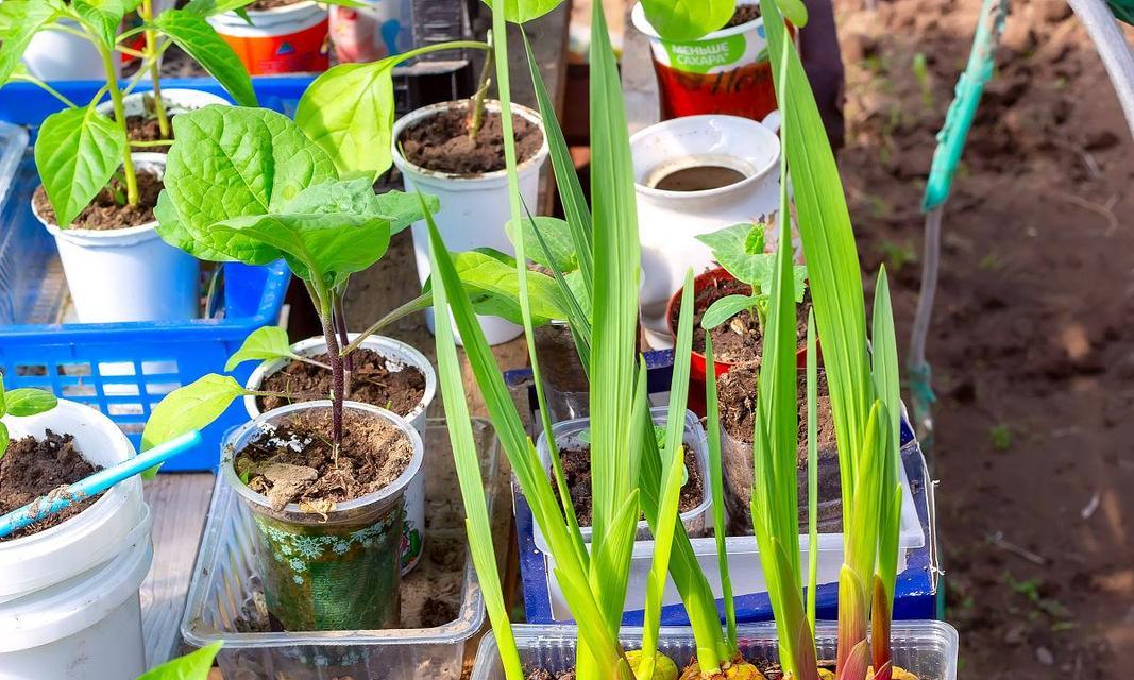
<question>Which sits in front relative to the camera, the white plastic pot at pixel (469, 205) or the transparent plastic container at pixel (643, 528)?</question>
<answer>the transparent plastic container</answer>
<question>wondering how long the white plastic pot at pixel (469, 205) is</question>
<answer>approx. 0.154 meters</answer>
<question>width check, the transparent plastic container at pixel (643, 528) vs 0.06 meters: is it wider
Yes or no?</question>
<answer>yes</answer>
